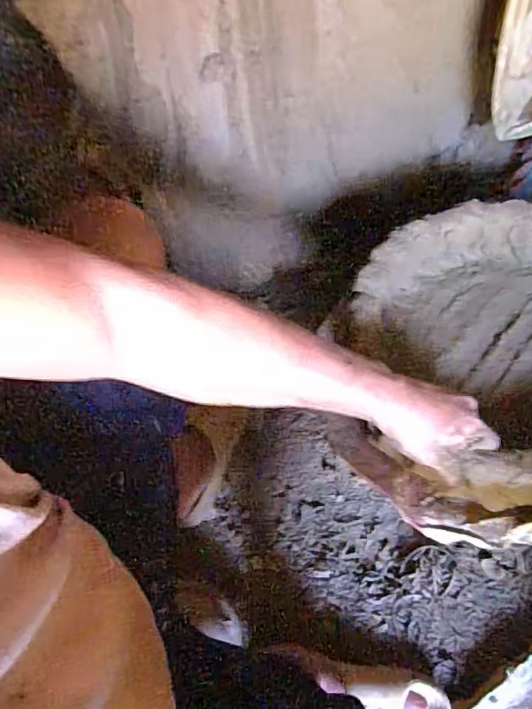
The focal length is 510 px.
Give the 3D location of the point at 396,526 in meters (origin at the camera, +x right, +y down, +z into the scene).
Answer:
(0.188, 0.246, 0.665)

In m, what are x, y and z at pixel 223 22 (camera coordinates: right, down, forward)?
(-0.035, -0.388, 0.750)

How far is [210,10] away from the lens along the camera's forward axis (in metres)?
0.751

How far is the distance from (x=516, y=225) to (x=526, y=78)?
183 mm

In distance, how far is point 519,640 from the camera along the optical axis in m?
0.522

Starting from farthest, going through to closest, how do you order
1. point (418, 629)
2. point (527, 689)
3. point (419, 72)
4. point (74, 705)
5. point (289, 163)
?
1. point (289, 163)
2. point (419, 72)
3. point (418, 629)
4. point (527, 689)
5. point (74, 705)

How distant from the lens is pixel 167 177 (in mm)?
935

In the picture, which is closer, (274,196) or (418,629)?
(418,629)

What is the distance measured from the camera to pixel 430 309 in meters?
0.632

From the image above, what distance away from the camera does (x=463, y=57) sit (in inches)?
29.11

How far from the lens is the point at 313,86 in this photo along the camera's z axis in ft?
2.463

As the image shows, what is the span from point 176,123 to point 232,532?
605 mm

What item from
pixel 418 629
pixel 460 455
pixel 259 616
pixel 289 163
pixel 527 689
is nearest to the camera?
pixel 460 455

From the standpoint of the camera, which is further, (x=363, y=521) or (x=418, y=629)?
(x=363, y=521)

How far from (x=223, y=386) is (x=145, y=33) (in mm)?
579

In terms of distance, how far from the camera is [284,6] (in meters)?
0.709

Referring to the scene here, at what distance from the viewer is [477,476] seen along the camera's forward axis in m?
0.439

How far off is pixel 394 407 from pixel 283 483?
41.2cm

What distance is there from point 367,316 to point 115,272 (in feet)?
0.961

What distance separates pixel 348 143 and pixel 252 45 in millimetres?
165

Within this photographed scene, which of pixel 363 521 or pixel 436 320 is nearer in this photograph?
pixel 436 320

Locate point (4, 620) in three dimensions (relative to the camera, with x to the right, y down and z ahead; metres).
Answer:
(-0.123, 0.130, 0.245)

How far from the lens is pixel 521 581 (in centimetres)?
55.1
